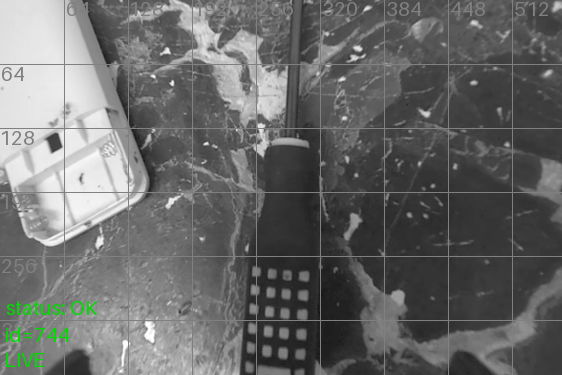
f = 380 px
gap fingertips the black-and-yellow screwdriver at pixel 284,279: 3.1cm
